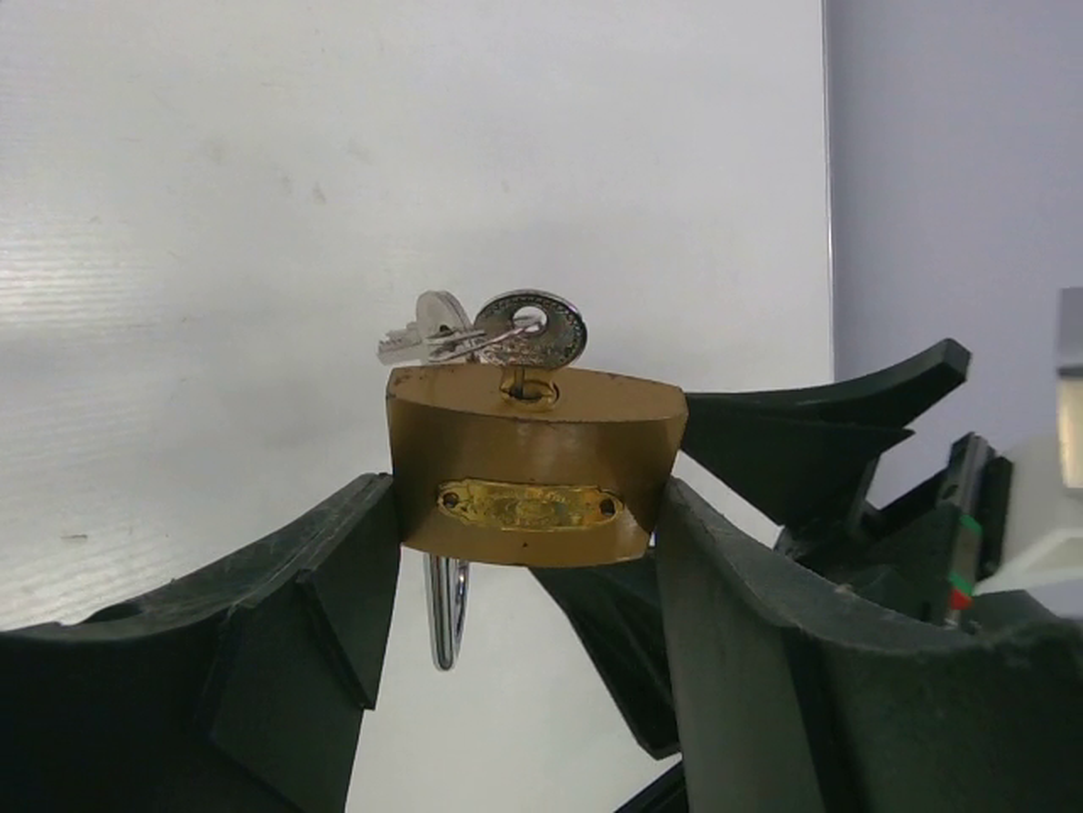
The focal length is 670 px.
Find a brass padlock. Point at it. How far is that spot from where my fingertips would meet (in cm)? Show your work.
Where the fingertips would meet: at (528, 485), depth ~ 15.0 cm
Brass padlock: at (525, 464), depth ~ 12.4 cm
Ahead = object depth - fingertip depth = 12.4 - 15.0 = -2.6 cm
Right of the fingertips ~ 0.0 cm
Down from the fingertips ~ -0.6 cm
Total distance = sqrt(ahead**2 + right**2 + down**2) = sqrt((-2.6)**2 + 0.0**2 + (-0.6)**2) = 2.7 cm
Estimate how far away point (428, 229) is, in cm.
35.3
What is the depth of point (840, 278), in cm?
67.3
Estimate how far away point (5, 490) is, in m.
0.251
